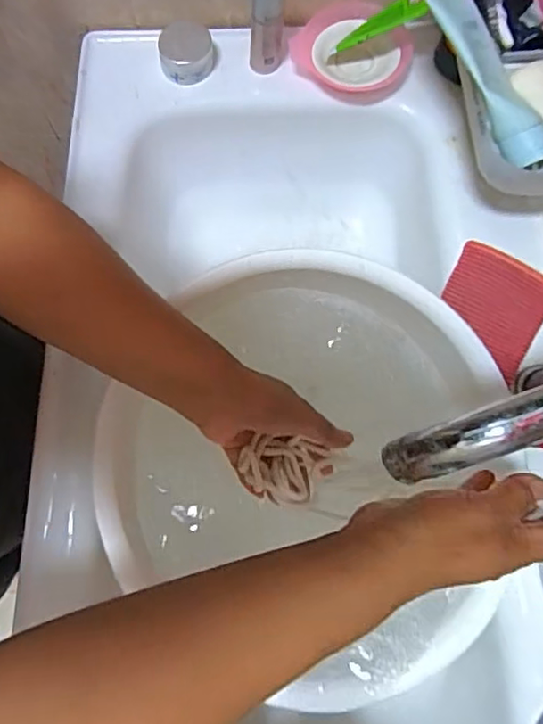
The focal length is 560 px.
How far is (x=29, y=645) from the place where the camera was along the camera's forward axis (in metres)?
0.311

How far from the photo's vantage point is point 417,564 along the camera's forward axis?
36.2 cm

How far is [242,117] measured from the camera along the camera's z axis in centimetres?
57.7

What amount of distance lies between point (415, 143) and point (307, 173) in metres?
0.123

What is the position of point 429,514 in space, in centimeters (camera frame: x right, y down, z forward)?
(8.4, 7.6, 37.4)

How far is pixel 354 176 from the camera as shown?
25.03 inches

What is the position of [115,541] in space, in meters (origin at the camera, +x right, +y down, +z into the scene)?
(-0.135, 0.135, 0.498)

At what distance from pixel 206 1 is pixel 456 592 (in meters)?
0.601

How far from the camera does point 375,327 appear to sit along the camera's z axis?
1.845ft

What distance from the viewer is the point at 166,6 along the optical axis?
0.538 meters

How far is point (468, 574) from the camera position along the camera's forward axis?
0.380 metres

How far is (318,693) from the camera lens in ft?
1.719

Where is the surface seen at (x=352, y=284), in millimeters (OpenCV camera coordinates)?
(72, -85, 554)

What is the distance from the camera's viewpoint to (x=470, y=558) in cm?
37.3

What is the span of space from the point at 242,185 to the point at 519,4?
33.0cm

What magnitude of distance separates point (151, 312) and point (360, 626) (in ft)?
0.691
